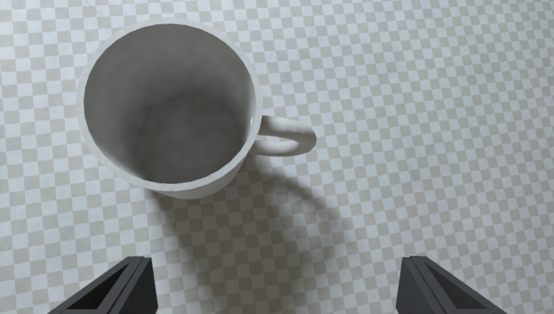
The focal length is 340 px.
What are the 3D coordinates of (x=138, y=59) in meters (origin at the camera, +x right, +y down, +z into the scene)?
(-0.070, -0.049, 0.170)

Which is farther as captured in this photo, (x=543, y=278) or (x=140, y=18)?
(x=543, y=278)

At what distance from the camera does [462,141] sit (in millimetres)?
281

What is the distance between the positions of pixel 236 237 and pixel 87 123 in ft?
0.43

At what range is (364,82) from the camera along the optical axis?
274 mm

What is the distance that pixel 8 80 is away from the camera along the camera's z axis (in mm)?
228

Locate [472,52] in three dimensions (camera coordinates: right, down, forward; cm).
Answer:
(17.0, -9.1, 29.6)

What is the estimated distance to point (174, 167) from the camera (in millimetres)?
234

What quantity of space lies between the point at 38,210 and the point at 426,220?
274mm

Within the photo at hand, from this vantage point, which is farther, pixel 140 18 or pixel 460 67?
pixel 460 67

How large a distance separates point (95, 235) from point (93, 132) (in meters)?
0.11

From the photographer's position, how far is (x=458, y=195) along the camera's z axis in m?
0.27

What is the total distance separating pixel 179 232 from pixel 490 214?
243 mm

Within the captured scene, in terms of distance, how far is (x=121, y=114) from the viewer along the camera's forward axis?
7.50 inches

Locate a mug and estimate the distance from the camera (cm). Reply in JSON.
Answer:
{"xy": [178, 108], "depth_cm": 24.0}

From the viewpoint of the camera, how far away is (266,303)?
0.23 metres

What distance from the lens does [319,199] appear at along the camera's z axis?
0.25 meters

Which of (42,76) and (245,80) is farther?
(42,76)
